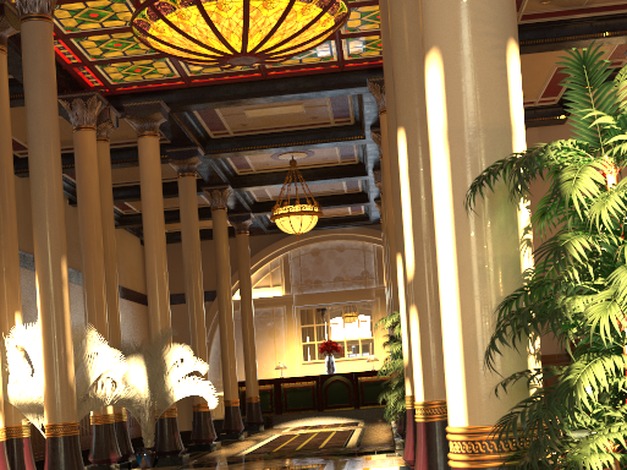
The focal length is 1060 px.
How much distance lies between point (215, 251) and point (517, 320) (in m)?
21.6

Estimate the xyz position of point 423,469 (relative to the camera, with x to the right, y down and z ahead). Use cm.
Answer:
(84, 172, 769)

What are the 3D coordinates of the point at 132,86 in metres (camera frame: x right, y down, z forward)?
(-2.93, -2.35, 17.47)

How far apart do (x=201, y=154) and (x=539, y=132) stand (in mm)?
6937

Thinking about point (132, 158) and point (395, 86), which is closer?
point (395, 86)

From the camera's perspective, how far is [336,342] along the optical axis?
99.9 feet

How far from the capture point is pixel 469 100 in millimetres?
3857

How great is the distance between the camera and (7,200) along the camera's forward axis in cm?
1262

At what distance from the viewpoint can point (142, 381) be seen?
16553 mm

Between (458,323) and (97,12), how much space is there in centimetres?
1150

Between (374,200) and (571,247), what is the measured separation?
25.5 m

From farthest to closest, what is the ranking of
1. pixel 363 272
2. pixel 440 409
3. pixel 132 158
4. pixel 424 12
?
1. pixel 363 272
2. pixel 132 158
3. pixel 440 409
4. pixel 424 12

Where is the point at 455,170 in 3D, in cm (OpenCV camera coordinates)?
(50, -22, 385)

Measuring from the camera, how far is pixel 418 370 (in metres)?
7.83

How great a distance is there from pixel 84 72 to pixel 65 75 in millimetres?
304

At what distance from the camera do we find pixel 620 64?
62.1ft

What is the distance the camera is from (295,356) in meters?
33.0

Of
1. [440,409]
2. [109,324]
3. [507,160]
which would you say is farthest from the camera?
[109,324]

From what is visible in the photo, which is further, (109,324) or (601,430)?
(109,324)

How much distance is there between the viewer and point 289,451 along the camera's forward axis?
18.1 metres

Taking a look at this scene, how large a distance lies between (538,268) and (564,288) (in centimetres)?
16

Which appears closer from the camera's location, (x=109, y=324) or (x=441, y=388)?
(x=441, y=388)

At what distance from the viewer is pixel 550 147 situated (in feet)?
11.4
